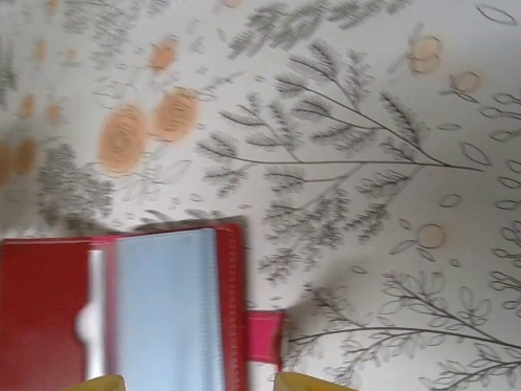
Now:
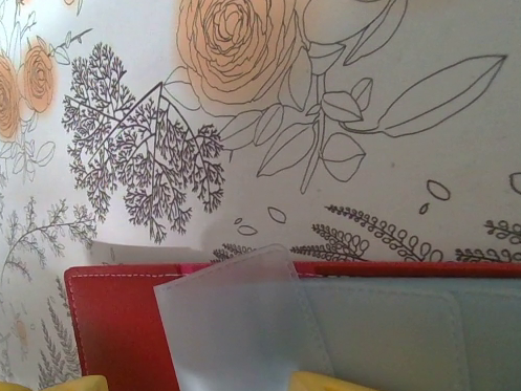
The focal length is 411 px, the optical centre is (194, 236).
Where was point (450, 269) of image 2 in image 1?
[178, 227]
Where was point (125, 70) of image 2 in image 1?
[74, 156]
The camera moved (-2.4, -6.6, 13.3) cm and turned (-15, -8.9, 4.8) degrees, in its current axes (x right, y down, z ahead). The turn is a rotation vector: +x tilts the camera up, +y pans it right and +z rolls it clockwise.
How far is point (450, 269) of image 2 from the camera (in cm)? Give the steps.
In image 1: (178, 227)
Lens distortion: small
Corrected for the turn = (178, 227) rotated by (15, 8.9, -4.8) degrees = (238, 114)
Disparity in x = 238 - 450 = -212 px
Pixels from centre = 238 - 194 = 44 px
Depth = (focal length * move right - pixels from centre * move ahead) / disparity = (411 * (-2.4) - 44 * 13.3) / (-212) = (-986.4 - 585.2) / (-212) = -1571.6 / (-212) = 7.4 cm
